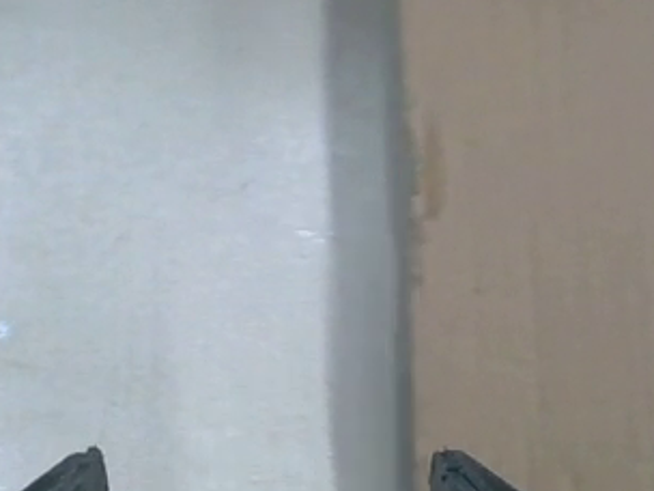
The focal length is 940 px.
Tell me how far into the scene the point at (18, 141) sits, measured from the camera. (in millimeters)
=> 317 mm, roughly.
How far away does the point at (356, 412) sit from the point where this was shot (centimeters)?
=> I'd estimate 30.0 cm.
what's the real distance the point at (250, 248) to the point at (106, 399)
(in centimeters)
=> Around 6.8 cm.
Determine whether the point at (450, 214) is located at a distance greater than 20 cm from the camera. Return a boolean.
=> true
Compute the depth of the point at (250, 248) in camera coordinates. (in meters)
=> That's 0.311 m.
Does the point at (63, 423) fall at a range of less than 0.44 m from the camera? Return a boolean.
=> true
